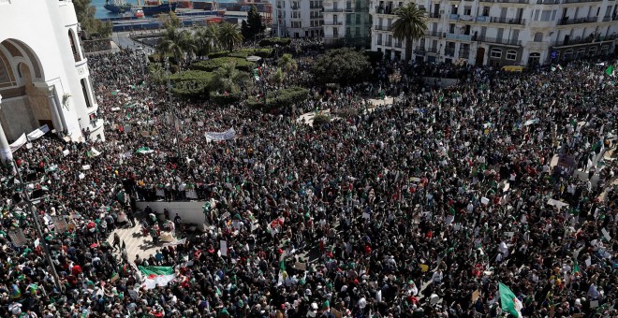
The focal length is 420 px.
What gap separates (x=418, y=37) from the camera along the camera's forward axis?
50.0 m

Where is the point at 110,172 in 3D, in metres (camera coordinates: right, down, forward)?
(-11.45, 0.78, 24.23)

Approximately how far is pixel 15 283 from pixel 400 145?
66.2 ft

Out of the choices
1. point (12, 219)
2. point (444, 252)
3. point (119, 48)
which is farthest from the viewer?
point (119, 48)

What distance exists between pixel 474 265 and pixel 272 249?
7843 millimetres

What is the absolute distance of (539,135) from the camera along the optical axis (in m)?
26.5

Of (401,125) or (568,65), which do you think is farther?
(568,65)

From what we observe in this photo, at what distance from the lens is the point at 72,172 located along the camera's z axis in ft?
78.8

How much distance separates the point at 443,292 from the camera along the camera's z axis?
1488 cm

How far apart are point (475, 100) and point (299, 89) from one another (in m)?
17.0

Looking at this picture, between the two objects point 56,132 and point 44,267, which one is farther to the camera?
point 56,132

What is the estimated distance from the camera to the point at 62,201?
2098cm

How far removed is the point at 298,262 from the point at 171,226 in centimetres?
771

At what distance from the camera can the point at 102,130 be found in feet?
115

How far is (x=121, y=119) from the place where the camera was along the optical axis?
126 ft

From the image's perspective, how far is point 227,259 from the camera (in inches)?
672

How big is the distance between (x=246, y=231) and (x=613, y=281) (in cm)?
1376

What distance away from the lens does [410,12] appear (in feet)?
160

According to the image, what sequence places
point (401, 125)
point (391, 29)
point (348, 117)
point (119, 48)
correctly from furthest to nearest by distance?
point (119, 48)
point (391, 29)
point (348, 117)
point (401, 125)

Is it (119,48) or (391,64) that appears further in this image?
(119,48)

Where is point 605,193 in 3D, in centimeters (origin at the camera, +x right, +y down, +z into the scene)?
(1548, 179, 2191)

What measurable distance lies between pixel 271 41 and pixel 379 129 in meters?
50.1

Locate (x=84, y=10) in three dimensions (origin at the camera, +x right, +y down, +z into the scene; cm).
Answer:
(-4176, -2763, 7806)
